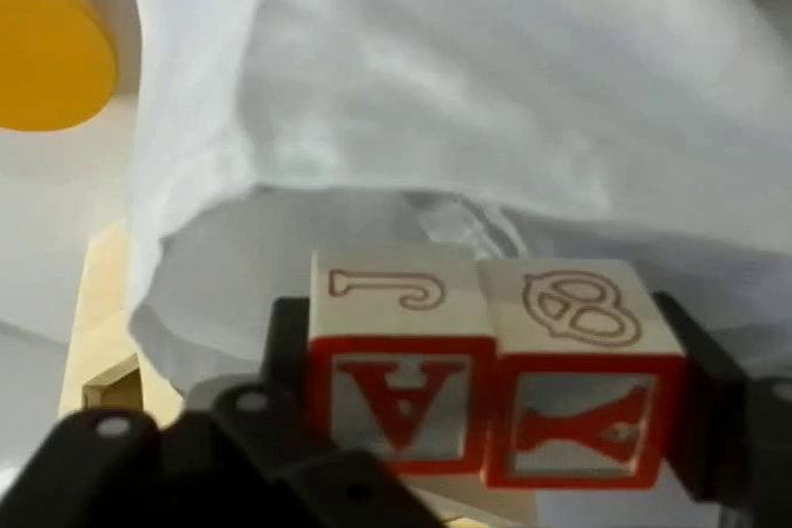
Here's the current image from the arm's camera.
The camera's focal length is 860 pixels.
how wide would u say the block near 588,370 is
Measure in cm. 3.1 centimeters
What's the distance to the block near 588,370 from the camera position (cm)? 13.6 centimeters
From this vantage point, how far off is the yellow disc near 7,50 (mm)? 293 millimeters
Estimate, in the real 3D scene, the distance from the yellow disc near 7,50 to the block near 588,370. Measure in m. 0.231 meters
